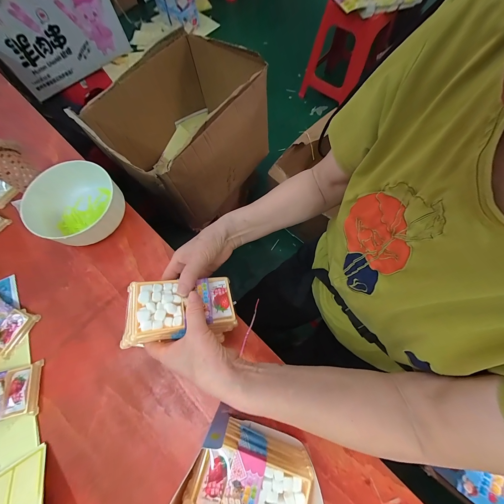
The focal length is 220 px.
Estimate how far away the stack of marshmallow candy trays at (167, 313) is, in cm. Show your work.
Endpoints: (125, 316), (233, 305)
Real size ≈ 15.1 cm
Apparent size = sqrt((233 - 125)^2 + (316 - 305)^2) = 109 px
Distance = focal length * real size / apparent size = 220 * 15.1 / 109 = 30.5 cm
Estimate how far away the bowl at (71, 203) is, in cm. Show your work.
Endpoints: (19, 204), (125, 204)
Real size ≈ 20.8 cm
Apparent size = 125 - 19 = 106 px
Distance = focal length * real size / apparent size = 220 * 20.8 / 106 = 43.2 cm
